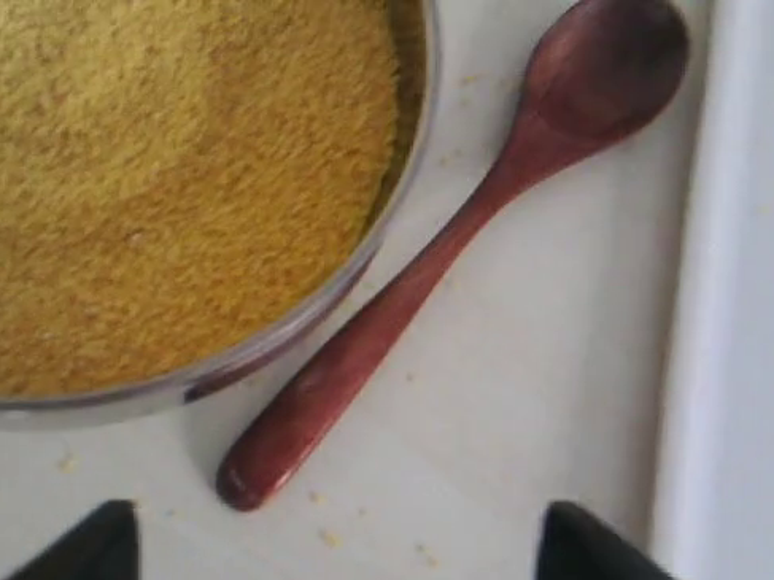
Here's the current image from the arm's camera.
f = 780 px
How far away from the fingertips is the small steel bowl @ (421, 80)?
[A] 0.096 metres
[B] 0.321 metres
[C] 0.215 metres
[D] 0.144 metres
A

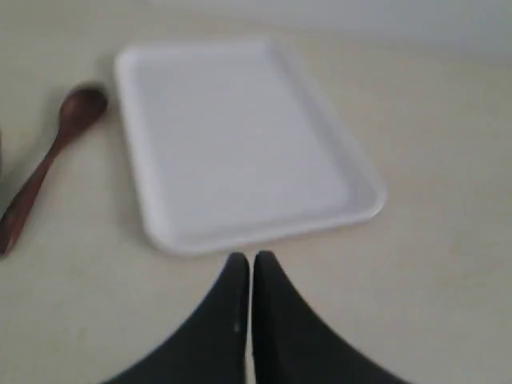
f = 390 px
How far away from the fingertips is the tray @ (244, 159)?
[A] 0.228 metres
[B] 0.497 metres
A

